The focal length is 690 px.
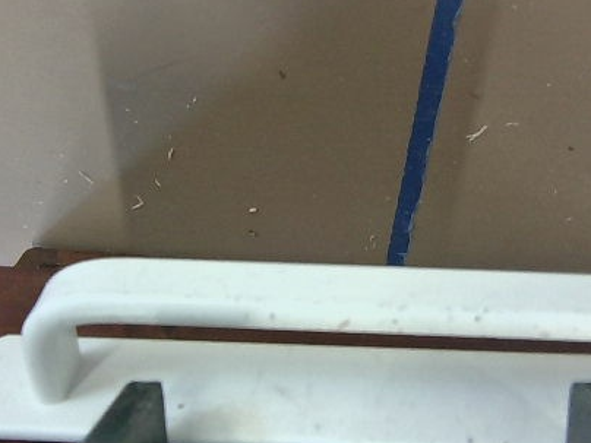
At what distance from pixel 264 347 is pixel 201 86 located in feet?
0.465

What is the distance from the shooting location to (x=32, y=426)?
163mm

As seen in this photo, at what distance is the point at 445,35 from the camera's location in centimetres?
26.6

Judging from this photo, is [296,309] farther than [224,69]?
No

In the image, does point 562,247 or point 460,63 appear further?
point 562,247

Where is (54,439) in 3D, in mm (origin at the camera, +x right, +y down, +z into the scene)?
(-57, 51, 163)

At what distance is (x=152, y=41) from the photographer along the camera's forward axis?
10.96 inches

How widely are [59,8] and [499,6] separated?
6.79 inches

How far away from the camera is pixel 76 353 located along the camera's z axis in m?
0.172

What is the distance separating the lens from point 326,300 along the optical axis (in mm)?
145

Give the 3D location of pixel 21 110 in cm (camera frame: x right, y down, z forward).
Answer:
(-12.0, -4.9, 30.2)

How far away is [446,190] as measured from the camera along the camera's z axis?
0.306m

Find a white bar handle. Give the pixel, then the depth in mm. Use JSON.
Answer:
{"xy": [389, 303], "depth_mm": 145}

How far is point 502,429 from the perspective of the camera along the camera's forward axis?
6.31 inches

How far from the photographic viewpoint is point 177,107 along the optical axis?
0.965 feet

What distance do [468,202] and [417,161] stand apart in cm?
3.2

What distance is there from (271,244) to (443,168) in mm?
90

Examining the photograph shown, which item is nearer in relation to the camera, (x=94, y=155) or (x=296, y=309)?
(x=296, y=309)
